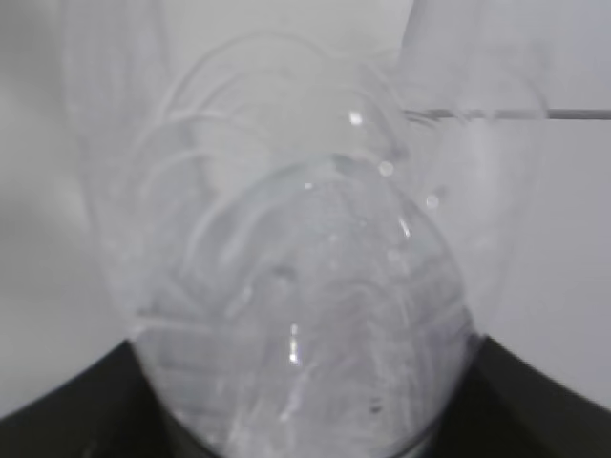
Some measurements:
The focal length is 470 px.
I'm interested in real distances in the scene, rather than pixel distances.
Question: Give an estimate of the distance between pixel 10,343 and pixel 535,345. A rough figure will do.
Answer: about 0.28 m

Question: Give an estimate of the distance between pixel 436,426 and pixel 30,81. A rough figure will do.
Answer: about 0.19 m

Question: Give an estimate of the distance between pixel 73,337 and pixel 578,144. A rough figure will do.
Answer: about 0.32 m

